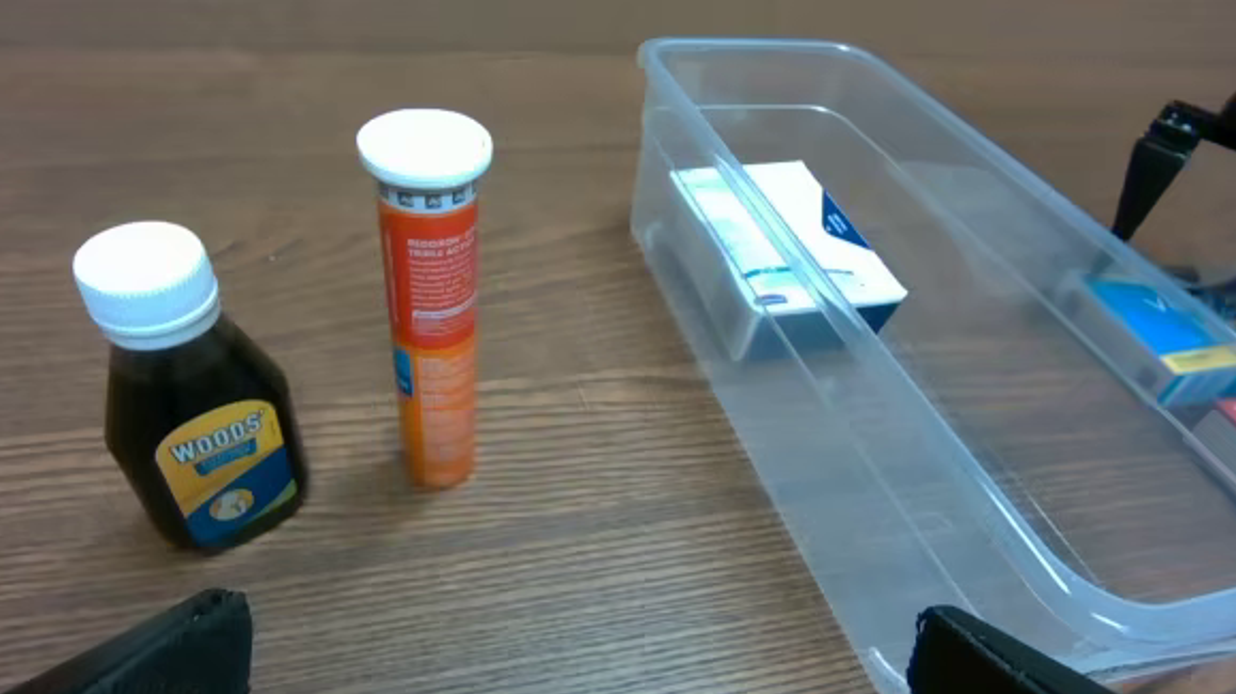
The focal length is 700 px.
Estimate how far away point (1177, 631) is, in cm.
15.6
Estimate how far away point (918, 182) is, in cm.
34.0
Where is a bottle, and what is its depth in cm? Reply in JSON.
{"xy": [203, 438], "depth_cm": 19.9}
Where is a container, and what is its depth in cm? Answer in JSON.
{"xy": [991, 483], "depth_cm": 17.1}
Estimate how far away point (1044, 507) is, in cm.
29.1
